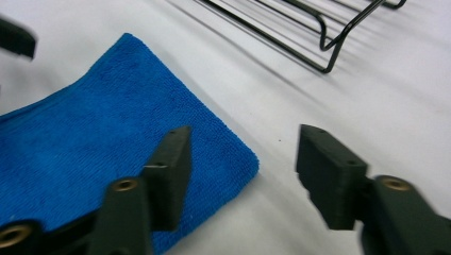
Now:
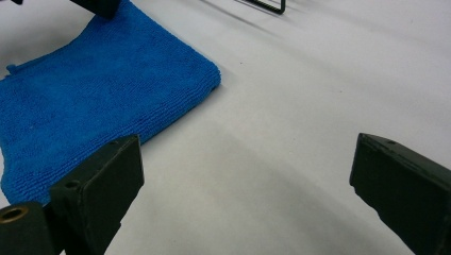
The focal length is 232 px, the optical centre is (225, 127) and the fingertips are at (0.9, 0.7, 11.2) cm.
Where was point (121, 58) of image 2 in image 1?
[131, 122]
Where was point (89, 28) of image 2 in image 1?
[92, 73]
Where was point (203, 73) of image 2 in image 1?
[239, 165]
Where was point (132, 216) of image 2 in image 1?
out of view
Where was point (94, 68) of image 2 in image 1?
[96, 131]
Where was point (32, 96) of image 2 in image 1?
[16, 167]
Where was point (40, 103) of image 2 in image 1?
[27, 180]
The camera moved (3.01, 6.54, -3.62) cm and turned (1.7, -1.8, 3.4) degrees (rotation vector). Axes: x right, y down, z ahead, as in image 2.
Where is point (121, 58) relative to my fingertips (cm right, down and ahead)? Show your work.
Same point in image 1: (131, 122)
Lens distortion: small
Without the rotation = (131, 122) rotated by (-1.7, 1.8, -3.4) degrees = (139, 134)
Disparity in y = 134 - 58 = 76 px
Pixels from centre = 134 - 127 = 7 px
Depth = (focal length * move down - pixels from centre * move ahead) / disparity = (232 * 6.54 - 7 * (-3.62)) / 76 = (1517.28 - (-25.34)) / 76 = 1542.62 / 76 = 20.3 cm
Right of the camera = (x - centre x) * depth / focal length = (121 - 225) * 20.3 / 232 = -9.1 cm
Down from the camera = (y - centre y) * depth / focal length = (58 - 127) * 20.3 / 232 = -6.0 cm
Offset = (right, down, depth) - fingertips = (-9.1, -6.0, 20.3) - (0.9, 0.7, 11.2) = (-10.0, -6.7, 9.1) cm
Would closing now pinch that exact spot? no
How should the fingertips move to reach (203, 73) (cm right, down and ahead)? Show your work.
Same point in image 1: (239, 165)
Lens distortion: small
Without the rotation = (239, 165) rotated by (-1.7, 1.8, -3.4) degrees = (249, 171)
Disparity in y = 171 - 73 = 98 px
Pixels from centre = 171 - 127 = 44 px
Depth = (focal length * move down - pixels from centre * move ahead) / disparity = (232 * 6.54 - 44 * (-3.62)) / 98 = (1517.28 - (-159.28)) / 98 = 1676.56 / 98 = 17.1 cm
Right of the camera = (x - centre x) * depth / focal length = (203 - 225) * 17.1 / 232 = -1.6 cm
Down from the camera = (y - centre y) * depth / focal length = (73 - 127) * 17.1 / 232 = -4.0 cm
Offset = (right, down, depth) - fingertips = (-1.6, -4.0, 17.1) - (0.9, 0.7, 11.2) = (-2.5, -4.7, 5.9) cm
Would closing now pinch that exact spot? no
